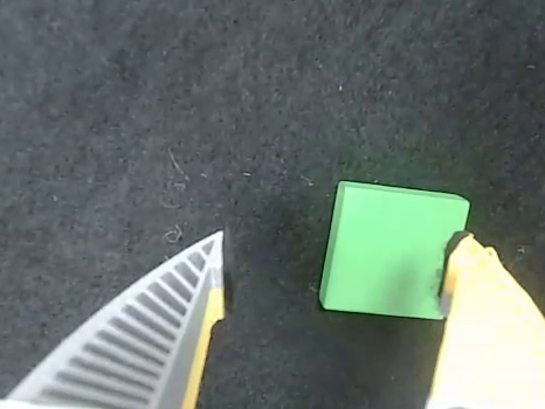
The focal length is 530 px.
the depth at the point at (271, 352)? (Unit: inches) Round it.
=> 7
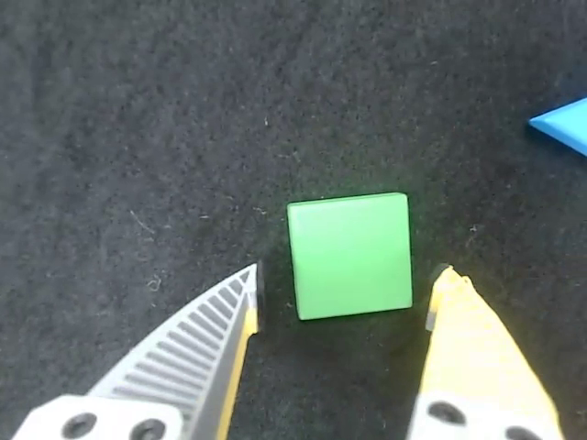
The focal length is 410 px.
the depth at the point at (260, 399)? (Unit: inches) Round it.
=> 6
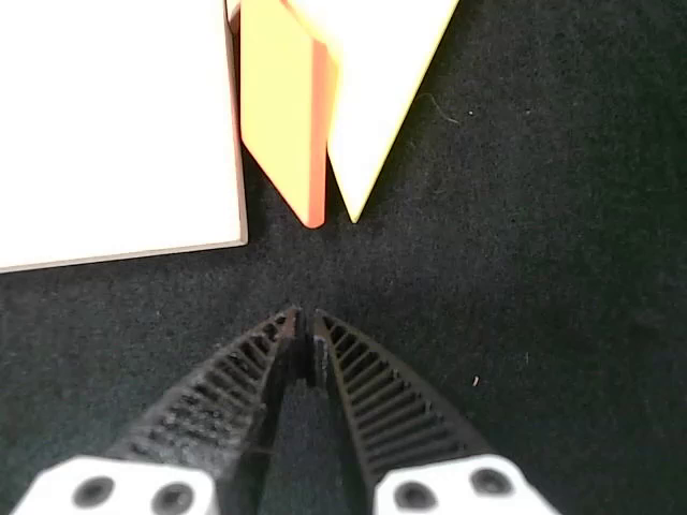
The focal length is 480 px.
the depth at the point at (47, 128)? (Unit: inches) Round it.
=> 6
